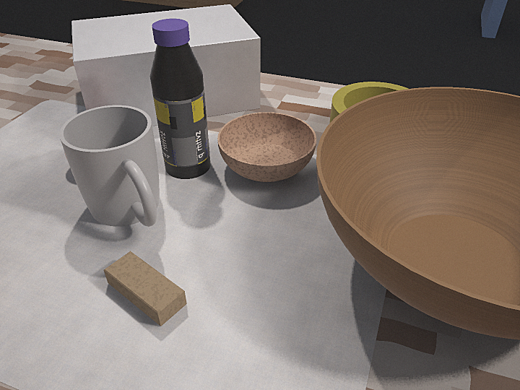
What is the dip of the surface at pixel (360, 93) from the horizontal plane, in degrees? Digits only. 90
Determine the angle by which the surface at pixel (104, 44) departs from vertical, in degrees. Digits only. 90
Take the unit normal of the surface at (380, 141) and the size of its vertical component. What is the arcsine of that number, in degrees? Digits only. 30
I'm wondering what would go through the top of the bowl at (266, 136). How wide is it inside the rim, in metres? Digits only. 0.093
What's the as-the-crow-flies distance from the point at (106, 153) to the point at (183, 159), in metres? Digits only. 0.101
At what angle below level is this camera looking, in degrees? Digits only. 40
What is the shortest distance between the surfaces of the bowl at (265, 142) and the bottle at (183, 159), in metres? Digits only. 0.010
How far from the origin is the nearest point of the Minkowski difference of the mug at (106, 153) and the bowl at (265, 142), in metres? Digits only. 0.061
